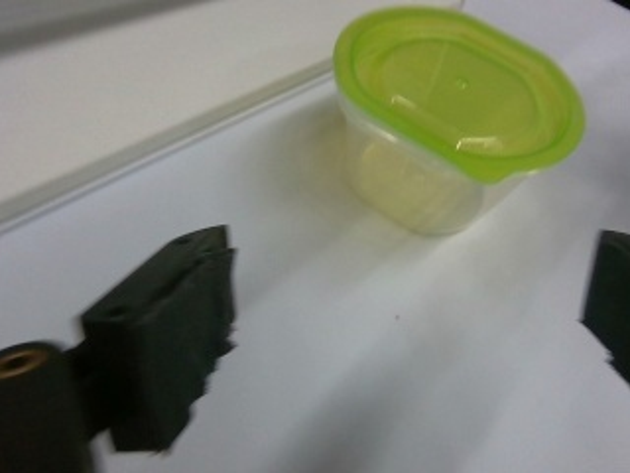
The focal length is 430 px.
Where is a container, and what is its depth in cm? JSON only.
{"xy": [461, 103], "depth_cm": 18.0}
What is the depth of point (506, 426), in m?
0.158
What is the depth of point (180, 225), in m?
0.178
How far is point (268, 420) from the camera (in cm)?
14.2
